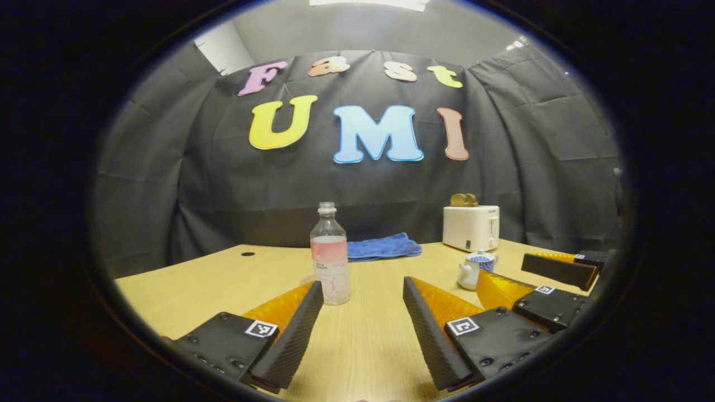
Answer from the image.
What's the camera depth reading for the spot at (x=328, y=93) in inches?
About 29.2 in
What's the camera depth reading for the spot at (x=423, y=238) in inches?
About 29.2 in
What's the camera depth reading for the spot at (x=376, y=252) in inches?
About 23.1 in
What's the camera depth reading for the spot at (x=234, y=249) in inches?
About 26.7 in
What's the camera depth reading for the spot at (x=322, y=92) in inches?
About 29.3 in
